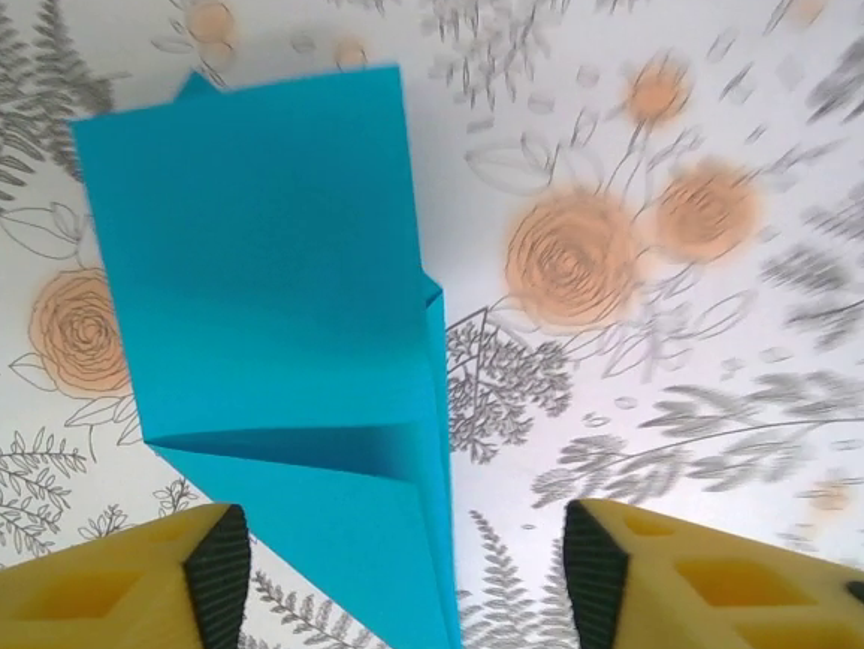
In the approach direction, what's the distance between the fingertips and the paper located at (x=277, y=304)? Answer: 3.1 inches
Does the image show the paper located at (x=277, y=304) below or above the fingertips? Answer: above
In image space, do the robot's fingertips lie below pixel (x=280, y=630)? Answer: no
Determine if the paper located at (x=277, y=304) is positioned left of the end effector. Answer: yes
